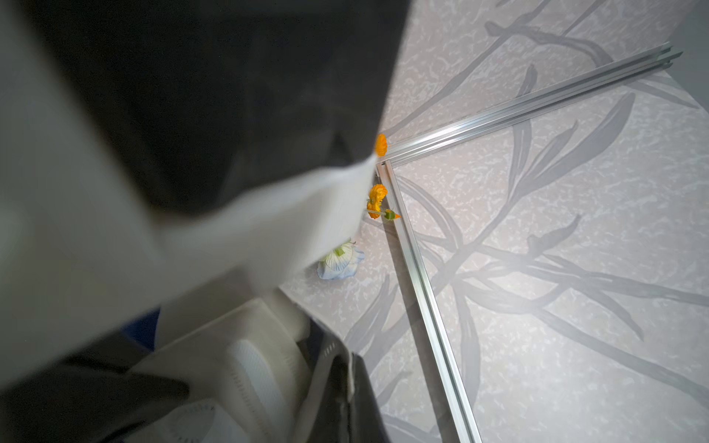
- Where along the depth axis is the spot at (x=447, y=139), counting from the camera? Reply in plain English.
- The photo places the spot at (x=447, y=139) at a depth of 51.9 cm.
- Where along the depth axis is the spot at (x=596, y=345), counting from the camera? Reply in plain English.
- The photo places the spot at (x=596, y=345) at a depth of 37.7 cm.
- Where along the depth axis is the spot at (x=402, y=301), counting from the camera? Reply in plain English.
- The photo places the spot at (x=402, y=301) at a depth of 46.3 cm.
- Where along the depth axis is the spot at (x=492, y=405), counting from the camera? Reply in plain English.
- The photo places the spot at (x=492, y=405) at a depth of 38.5 cm.
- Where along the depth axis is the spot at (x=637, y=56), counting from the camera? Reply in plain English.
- The photo places the spot at (x=637, y=56) at a depth of 46.4 cm.
